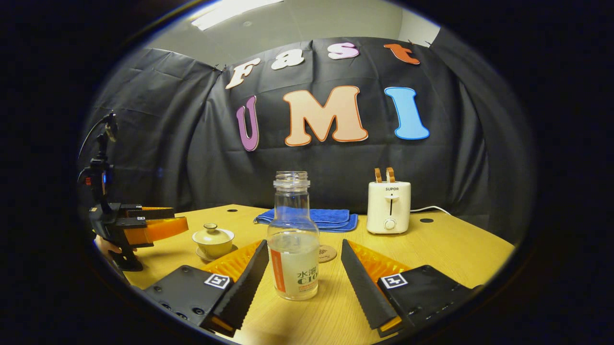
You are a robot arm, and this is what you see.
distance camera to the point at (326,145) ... 633mm
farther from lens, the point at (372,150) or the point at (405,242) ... the point at (372,150)
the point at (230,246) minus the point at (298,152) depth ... -427mm
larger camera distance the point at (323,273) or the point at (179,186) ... the point at (179,186)
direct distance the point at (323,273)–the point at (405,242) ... 225mm
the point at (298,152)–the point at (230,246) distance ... 529mm
